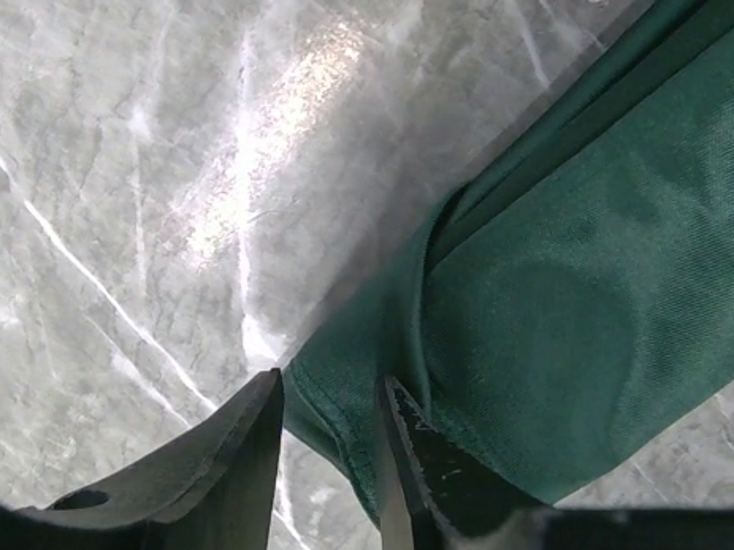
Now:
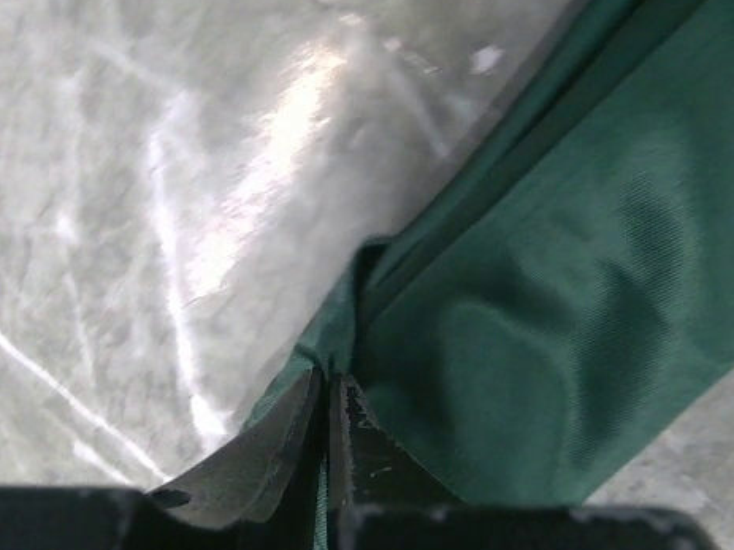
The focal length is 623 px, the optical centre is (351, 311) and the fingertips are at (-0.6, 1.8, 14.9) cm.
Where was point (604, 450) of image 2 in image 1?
[663, 404]
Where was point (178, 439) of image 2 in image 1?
[223, 360]
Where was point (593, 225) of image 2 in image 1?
[687, 171]
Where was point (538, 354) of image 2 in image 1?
[606, 298]
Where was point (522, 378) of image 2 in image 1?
[588, 319]
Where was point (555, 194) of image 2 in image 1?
[647, 142]
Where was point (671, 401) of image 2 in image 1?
out of view
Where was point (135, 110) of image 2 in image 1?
[232, 4]
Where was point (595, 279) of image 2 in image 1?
[677, 224]
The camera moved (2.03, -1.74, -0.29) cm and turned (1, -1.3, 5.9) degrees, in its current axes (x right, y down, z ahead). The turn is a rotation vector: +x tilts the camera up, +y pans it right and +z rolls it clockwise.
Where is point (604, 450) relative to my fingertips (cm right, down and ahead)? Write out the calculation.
Match in image 1: (663, 404)
Lens distortion: small
Corrected for the turn = (663, 404) rotated by (-1, 1.3, -5.9) degrees = (690, 382)
Disparity in x = 690 - 604 = 86 px
Pixels from centre = 690 - 351 = 339 px
Depth = (focal length × move right - pixels from centre × move ahead) / disparity = (623 × 2.03 - 339 × (-0.29)) / 86 = (1264.69 - (-98.31)) / 86 = 1363 / 86 = 15.8 cm
Right of the camera = (x - centre x) × depth / focal length = (604 - 351) × 15.8 / 623 = 6.4 cm
Down from the camera = (y - centre y) × depth / focal length = (450 - 311) × 15.8 / 623 = 3.5 cm
From the fingertips = (right, down, depth) - fingertips = (6.4, 3.5, 15.8) - (-0.6, 1.8, 14.9) = (7.0, 1.7, 0.9) cm
Between the fingers? no
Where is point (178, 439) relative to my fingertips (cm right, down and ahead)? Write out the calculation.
Match in image 1: (223, 360)
Lens distortion: small
Corrected for the turn = (223, 360) rotated by (-1, 1.3, -5.9) degrees = (244, 383)
Disparity in x = 244 - 178 = 66 px
Pixels from centre = 244 - 351 = -107 px
Depth = (focal length × move right - pixels from centre × move ahead) / disparity = (623 × 2.03 - (-107) × (-0.29)) / 66 = (1264.69 - 31.03) / 66 = 1233.66 / 66 = 18.7 cm
Right of the camera = (x - centre x) × depth / focal length = (178 - 351) × 18.7 / 623 = -5.2 cm
Down from the camera = (y - centre y) × depth / focal length = (439 - 311) × 18.7 / 623 = 3.8 cm
From the fingertips = (right, down, depth) - fingertips = (-5.2, 3.8, 18.7) - (-0.6, 1.8, 14.9) = (-4.6, 2.0, 3.8) cm
Between the fingers? no
